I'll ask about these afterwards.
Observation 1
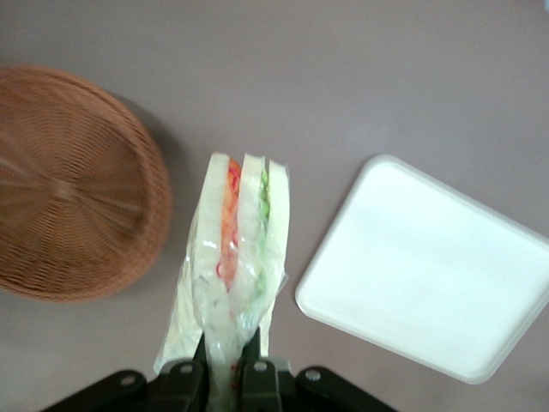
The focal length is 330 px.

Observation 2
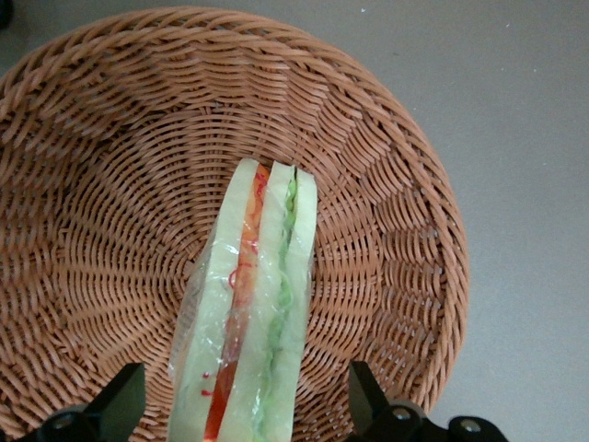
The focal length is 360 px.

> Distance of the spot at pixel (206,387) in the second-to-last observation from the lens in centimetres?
11.9cm
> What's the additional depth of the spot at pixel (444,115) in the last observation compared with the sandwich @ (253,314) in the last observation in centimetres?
7.7cm
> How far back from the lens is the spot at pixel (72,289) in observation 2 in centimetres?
23.2cm
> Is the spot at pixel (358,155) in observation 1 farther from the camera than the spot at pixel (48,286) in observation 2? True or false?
true
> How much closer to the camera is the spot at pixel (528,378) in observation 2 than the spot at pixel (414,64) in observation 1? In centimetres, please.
18.9cm
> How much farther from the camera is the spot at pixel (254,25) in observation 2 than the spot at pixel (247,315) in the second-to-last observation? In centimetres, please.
3.1cm
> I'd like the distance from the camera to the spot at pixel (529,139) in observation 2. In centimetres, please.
23.3cm
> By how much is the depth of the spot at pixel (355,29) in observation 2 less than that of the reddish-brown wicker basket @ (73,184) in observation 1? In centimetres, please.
22.5cm
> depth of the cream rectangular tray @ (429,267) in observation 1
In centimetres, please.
51.5cm
